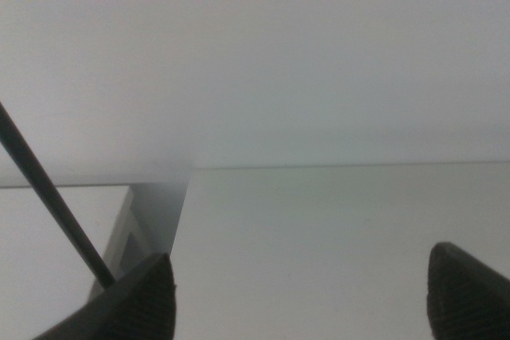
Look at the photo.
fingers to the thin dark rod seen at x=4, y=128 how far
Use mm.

338 millimetres

